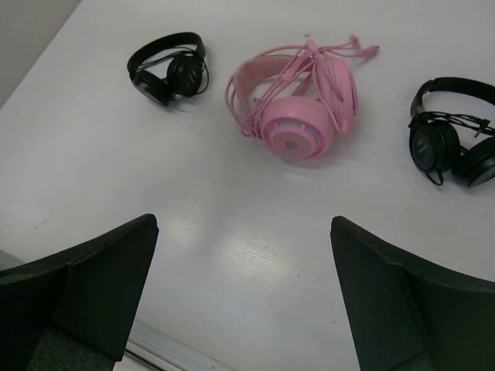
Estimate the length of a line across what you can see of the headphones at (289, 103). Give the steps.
Real size ≈ 17.0 cm
Endpoints: (274, 149), (311, 40)
Size in pixels = √((311 - 274)² + (149 - 40)²) = 115 px
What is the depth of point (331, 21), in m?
0.564
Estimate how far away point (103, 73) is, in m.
0.622
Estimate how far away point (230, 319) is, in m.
0.400
